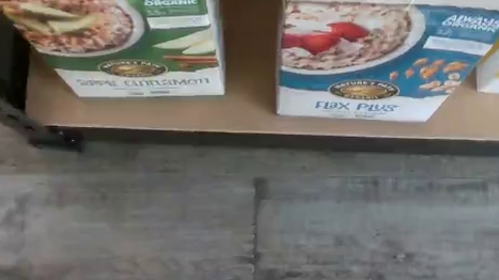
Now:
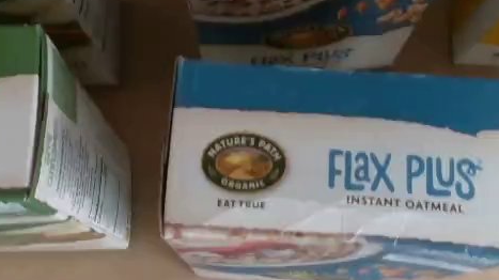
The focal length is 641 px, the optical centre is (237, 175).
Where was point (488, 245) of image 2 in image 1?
[494, 9]
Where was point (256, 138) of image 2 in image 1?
out of view
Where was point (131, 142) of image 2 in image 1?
[224, 18]
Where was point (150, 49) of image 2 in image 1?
out of view
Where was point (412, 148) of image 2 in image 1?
out of view
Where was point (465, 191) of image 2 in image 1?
out of view
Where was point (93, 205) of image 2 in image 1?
[217, 31]
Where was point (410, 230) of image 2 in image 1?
[444, 0]
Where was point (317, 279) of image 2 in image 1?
[373, 94]
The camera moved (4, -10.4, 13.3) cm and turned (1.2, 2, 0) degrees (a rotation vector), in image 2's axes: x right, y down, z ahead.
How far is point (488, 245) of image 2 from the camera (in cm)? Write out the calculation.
Same point in image 1: (494, 9)
Lens distortion: small
Without the rotation = (494, 9) rotated by (-1.2, -2, 0) degrees = (467, 25)
Shift in y = 25 − 245 = -220 px
Pixels from centre = 25 − 175 = -150 px
Depth = (focal length × move down − pixels from centre × move ahead) ÷ shift = (641 × (-10.4) − (-150) × 13.3) ÷ (-220) = (-6666.4 − (-1995)) ÷ (-220) = -4671.4 ÷ (-220) = 21.2 cm
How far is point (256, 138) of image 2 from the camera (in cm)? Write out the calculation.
Same point in image 1: out of view, so can't triangulate
Estimated depth ≈ 22.5 cm
